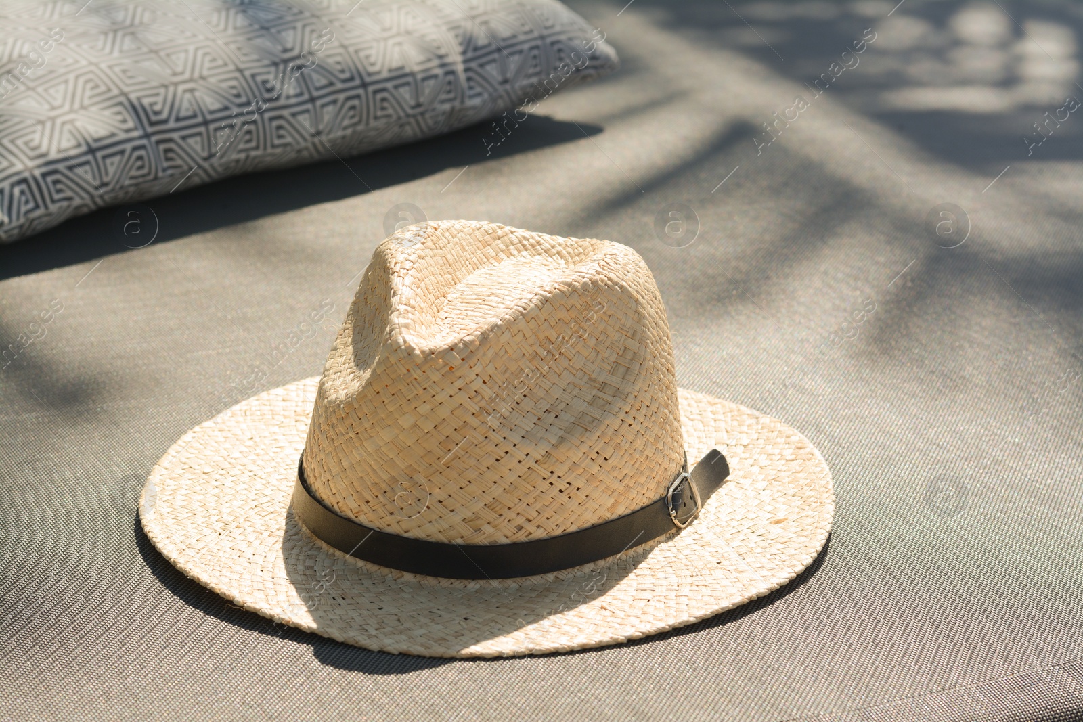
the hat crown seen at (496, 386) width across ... 17.1 cm
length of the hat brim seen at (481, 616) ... 32.7 cm
